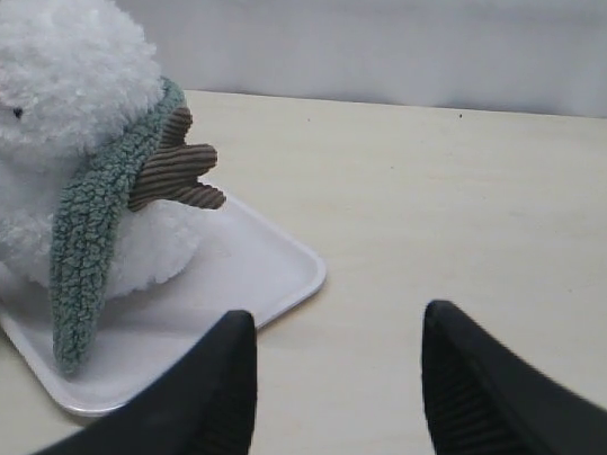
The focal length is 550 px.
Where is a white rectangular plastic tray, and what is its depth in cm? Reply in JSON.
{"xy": [249, 267], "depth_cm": 41.9}
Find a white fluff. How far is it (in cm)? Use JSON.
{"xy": [64, 58], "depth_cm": 28.7}
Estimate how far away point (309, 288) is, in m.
0.39
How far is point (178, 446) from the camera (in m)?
0.07
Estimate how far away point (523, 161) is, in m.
0.59
